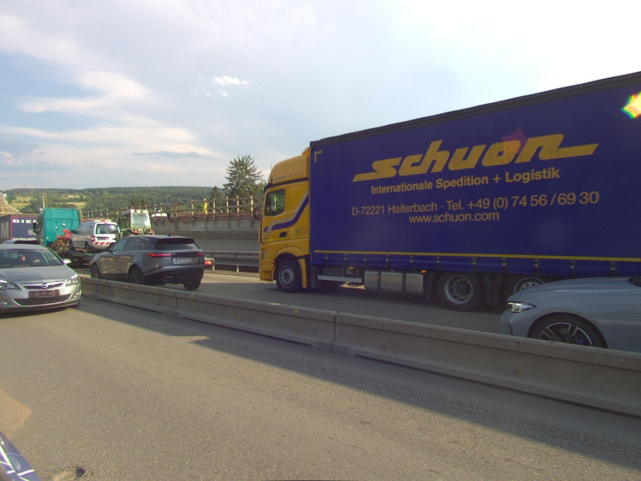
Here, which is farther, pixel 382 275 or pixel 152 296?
pixel 382 275

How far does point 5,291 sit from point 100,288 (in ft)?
7.03

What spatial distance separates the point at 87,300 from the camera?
10458mm

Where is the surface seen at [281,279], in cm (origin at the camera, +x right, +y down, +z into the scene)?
(-111, 110, 1142)

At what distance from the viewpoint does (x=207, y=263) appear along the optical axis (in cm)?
1111

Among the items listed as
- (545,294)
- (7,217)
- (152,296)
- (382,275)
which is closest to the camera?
(545,294)

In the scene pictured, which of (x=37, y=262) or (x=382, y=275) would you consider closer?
(x=382, y=275)

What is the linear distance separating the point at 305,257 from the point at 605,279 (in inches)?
277

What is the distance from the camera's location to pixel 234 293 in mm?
11485

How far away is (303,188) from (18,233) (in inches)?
1418

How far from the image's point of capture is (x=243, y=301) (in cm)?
994

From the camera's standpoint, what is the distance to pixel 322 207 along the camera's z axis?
10.4 m

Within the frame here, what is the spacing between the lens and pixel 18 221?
35.1 metres

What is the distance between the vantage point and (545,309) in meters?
4.63

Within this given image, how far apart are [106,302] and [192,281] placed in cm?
216

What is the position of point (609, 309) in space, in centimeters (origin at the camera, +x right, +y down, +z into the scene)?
(286, 66, 403)

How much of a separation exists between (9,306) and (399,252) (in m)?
8.58

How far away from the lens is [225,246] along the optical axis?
28721 mm

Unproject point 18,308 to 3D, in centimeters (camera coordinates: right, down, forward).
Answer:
(-692, 150, 899)

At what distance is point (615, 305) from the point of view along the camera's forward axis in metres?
4.07

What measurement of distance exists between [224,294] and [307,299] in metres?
2.61

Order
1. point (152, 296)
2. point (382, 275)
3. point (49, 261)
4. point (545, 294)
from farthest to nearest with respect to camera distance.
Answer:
point (49, 261)
point (382, 275)
point (152, 296)
point (545, 294)

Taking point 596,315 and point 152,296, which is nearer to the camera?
point 596,315
